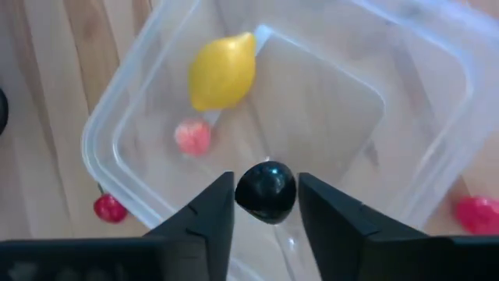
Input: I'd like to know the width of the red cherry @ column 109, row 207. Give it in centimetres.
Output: 3
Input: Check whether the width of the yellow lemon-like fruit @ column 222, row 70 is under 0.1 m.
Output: yes
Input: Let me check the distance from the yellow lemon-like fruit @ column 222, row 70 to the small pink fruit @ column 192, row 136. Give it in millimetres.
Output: 60
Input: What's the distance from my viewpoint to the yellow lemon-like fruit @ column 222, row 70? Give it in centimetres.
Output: 18
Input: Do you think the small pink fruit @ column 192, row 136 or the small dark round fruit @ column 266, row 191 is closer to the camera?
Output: small dark round fruit
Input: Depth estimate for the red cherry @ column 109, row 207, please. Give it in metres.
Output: 0.21
